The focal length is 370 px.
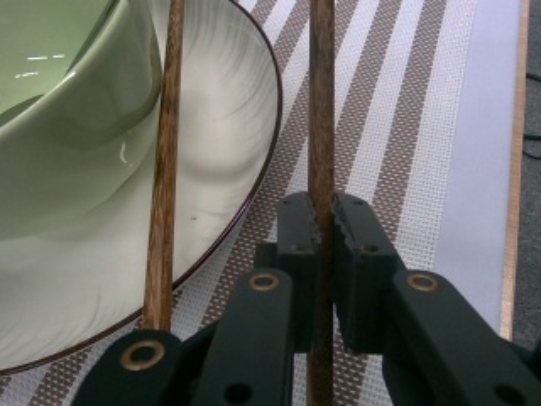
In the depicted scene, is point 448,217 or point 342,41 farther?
point 342,41

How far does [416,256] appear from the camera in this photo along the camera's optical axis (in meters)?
0.13

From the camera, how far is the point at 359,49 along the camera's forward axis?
181 millimetres

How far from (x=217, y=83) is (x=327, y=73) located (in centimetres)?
8.7

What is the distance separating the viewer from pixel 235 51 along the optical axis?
162mm

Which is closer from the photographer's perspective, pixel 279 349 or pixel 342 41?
pixel 279 349

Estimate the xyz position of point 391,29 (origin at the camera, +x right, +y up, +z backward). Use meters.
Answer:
(0.062, 0.089, -0.185)

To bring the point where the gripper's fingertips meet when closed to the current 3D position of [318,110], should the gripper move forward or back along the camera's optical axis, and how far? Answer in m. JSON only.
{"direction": "back", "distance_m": 0.019}

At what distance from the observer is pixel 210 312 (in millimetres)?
129

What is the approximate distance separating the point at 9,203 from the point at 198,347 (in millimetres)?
71

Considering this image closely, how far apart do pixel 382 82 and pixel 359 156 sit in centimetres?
4.4

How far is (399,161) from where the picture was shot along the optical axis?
148mm

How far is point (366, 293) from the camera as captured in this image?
0.07 meters

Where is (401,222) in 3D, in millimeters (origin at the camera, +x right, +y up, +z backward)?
(49, -7, -135)

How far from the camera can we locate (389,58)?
0.17 metres

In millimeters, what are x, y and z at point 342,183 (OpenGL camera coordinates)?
(29, 8, -146)

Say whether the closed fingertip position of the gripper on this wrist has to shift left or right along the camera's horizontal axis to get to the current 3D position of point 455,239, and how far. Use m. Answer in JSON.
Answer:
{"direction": "right", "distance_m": 0.053}

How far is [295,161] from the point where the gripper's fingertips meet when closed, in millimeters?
49

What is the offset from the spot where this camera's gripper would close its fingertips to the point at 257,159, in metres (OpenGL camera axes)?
(-0.019, 0.021, -0.018)

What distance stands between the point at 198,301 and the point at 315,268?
0.07 m

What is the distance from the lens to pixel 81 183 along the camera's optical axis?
0.11 meters

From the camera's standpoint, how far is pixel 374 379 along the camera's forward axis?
0.11m

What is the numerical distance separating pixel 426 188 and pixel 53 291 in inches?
5.64

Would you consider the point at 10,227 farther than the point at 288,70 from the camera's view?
No

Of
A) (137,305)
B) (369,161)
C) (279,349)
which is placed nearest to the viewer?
(279,349)

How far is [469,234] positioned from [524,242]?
30.97 inches

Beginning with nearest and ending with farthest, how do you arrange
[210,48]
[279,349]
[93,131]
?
[279,349] < [93,131] < [210,48]
